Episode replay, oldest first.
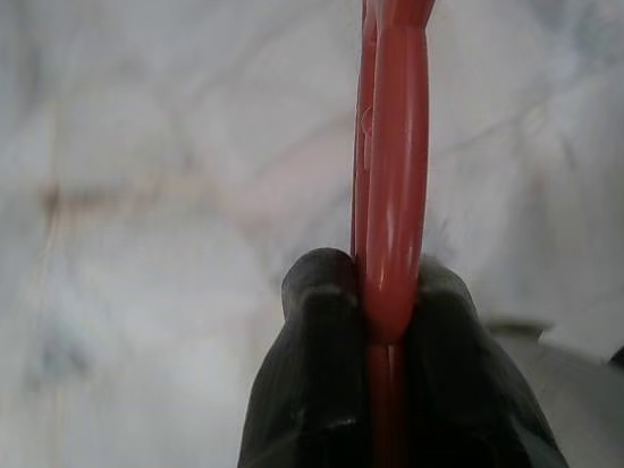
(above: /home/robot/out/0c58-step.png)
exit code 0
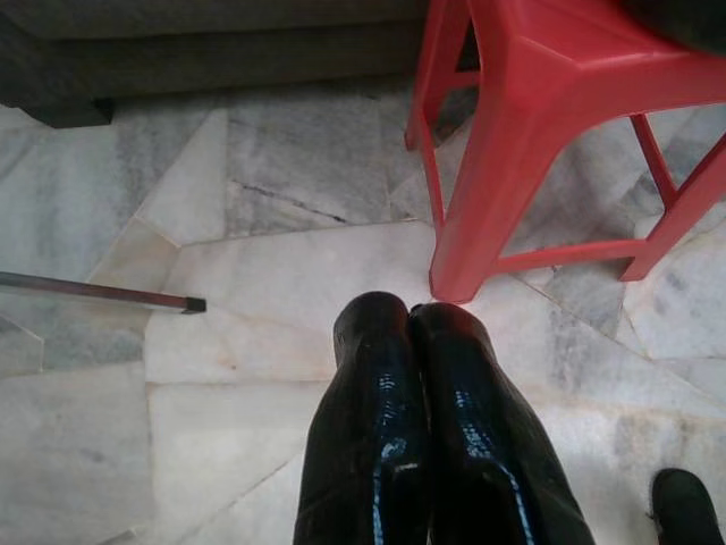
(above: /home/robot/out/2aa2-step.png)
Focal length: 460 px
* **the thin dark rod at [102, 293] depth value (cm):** 62.3
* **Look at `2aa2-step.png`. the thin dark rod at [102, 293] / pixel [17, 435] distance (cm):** 29.3
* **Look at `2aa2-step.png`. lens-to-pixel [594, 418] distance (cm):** 64.5
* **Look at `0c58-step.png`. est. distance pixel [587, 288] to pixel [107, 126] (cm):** 76.4
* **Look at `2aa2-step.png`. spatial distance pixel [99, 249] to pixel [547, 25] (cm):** 77.8
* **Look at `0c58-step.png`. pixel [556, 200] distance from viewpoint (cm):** 61.1
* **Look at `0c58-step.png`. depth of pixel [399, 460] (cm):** 6.4
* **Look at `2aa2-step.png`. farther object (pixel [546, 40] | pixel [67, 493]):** pixel [67, 493]
